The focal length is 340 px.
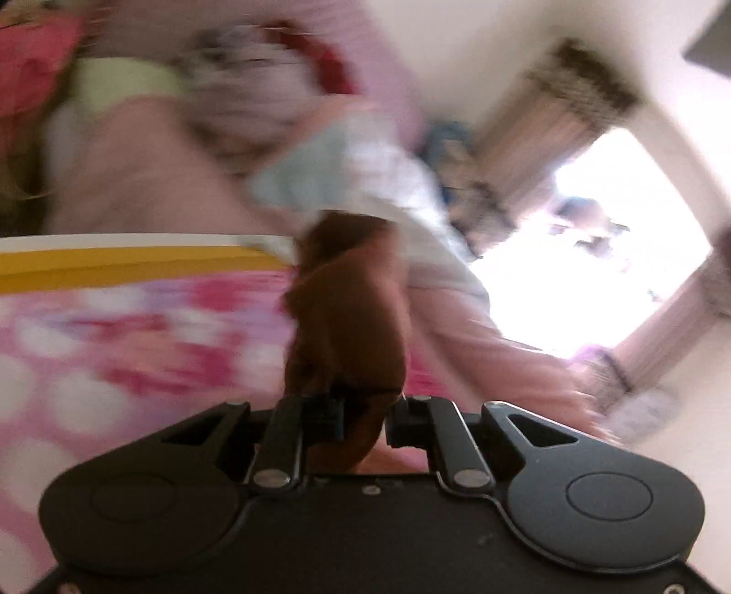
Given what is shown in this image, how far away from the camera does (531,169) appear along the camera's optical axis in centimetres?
210.6

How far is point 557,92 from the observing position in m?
2.007

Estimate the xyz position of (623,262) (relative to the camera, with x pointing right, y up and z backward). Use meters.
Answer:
(2.237, 0.350, -2.463)

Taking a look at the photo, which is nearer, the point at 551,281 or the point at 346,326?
the point at 346,326

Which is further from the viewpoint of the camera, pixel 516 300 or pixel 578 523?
pixel 516 300

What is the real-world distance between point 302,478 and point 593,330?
3189mm

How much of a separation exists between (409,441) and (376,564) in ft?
0.190

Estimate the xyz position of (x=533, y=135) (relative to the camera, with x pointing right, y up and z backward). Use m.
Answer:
(1.172, 1.223, -2.108)

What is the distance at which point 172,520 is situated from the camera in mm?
43

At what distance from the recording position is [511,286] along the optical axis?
9.745ft

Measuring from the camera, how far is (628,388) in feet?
6.726

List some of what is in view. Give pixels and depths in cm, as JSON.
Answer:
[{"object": "floral blanket", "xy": [136, 343], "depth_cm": 22.6}]

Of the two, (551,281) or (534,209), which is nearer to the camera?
(534,209)

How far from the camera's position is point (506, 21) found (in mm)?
1413

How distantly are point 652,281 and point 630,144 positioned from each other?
123.7cm

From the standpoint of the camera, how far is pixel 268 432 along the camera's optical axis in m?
0.078

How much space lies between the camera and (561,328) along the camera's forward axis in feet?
9.044

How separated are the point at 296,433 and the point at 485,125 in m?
2.824
